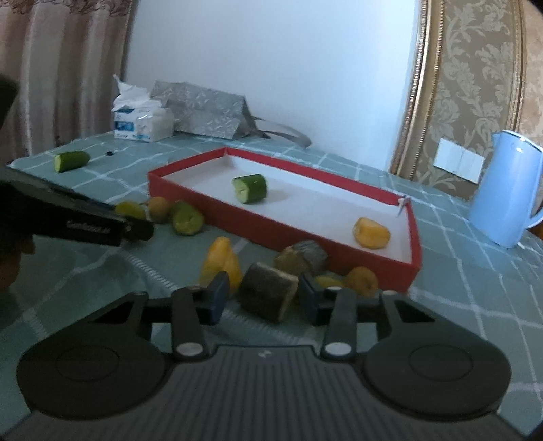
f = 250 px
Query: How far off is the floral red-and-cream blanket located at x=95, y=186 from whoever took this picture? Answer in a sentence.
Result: I can't tell, because I don't see any floral red-and-cream blanket.
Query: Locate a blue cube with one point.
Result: This image doesn't seem to have a blue cube in it.
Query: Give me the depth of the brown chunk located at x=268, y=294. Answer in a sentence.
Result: From the lens, the brown chunk located at x=268, y=294 is about 15.9 cm away.
